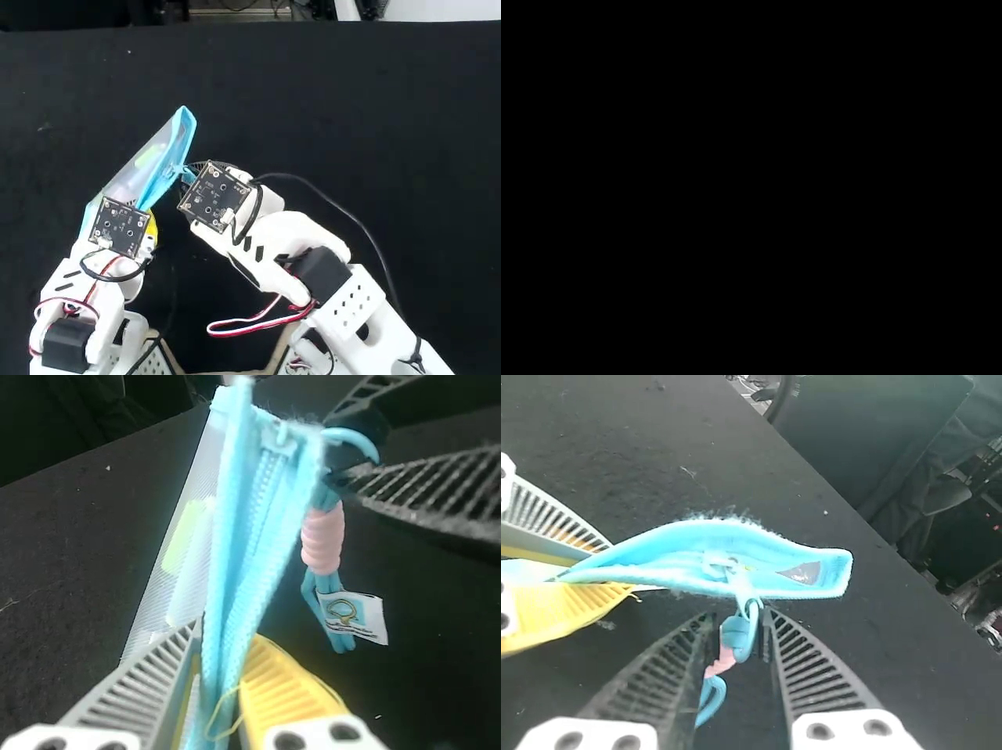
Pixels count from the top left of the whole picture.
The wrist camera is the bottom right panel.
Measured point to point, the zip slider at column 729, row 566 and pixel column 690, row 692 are 5.8 centimeters apart.
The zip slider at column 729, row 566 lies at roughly 14.5 centimeters from the camera.
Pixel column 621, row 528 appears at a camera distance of 32.7 centimeters.
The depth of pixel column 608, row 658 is 26.7 centimeters.
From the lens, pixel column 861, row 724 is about 7.9 centimeters away.
